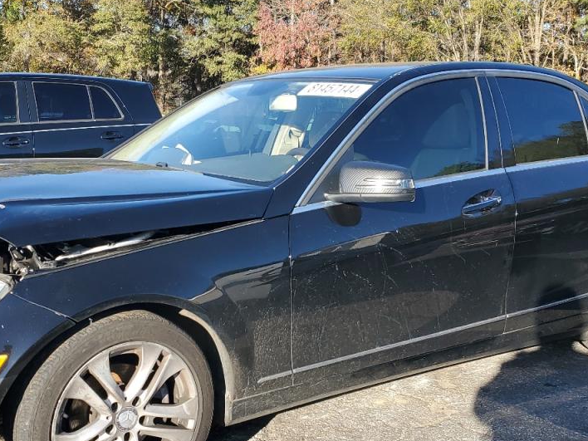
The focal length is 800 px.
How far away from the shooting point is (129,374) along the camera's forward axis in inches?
114

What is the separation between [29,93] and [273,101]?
5.27 meters

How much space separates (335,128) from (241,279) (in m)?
0.86

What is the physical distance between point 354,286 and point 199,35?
39.8 m

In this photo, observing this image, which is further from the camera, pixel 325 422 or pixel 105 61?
pixel 105 61

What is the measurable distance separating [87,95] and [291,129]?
568 cm

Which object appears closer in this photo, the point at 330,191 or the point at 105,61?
the point at 330,191

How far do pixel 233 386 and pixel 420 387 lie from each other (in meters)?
1.54

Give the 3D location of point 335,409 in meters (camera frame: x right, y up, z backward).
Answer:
(0.21, -0.94, -3.97)

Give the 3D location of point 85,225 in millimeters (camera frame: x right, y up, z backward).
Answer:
(-727, -18, -2776)

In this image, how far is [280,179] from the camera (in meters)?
3.31

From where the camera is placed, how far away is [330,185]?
3359mm

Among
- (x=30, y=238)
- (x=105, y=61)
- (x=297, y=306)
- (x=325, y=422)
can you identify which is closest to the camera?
(x=30, y=238)

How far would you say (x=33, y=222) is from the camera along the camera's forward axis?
8.87 feet

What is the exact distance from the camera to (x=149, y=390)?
287cm

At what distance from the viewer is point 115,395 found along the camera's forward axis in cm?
279

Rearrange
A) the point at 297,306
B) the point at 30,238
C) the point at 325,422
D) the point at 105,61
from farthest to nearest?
the point at 105,61, the point at 325,422, the point at 297,306, the point at 30,238

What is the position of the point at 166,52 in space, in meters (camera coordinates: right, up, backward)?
(-6.46, 8.43, -41.08)

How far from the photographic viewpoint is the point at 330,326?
131 inches

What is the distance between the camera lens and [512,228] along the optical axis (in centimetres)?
394

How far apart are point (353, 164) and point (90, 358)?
1.31m

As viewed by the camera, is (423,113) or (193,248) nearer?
(193,248)

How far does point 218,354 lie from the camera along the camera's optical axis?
3.06 meters
